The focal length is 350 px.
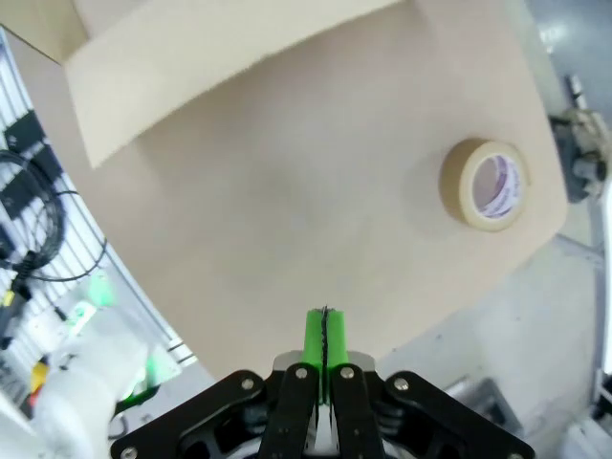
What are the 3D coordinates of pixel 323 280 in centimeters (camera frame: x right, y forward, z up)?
(2.0, 42.2, -5.1)

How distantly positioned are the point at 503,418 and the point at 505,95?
1.883m

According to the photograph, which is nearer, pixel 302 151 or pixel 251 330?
pixel 302 151

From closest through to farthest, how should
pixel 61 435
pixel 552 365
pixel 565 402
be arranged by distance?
pixel 61 435 < pixel 552 365 < pixel 565 402

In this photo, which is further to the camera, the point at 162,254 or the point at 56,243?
the point at 56,243

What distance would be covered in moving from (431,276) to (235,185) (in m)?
0.279

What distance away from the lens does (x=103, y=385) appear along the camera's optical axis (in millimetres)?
396

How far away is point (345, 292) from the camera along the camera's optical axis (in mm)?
431

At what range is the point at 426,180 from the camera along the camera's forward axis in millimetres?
404

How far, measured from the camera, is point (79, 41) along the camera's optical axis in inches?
10.73

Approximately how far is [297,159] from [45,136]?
433 mm

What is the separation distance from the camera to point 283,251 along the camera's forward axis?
0.404 metres

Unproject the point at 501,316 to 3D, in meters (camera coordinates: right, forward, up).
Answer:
(1.024, 1.596, -0.407)

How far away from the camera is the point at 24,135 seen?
42.6cm

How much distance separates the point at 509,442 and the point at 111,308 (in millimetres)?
616

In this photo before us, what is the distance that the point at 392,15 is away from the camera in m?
0.340

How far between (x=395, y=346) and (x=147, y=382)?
45.8 cm

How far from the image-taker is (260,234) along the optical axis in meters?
0.395

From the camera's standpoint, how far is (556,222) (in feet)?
1.484

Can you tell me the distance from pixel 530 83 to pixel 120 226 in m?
0.573

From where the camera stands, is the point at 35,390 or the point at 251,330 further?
the point at 35,390

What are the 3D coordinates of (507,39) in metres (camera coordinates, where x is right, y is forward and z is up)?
(0.273, 0.361, 0.272)

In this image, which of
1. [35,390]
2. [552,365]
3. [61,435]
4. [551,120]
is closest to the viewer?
[61,435]
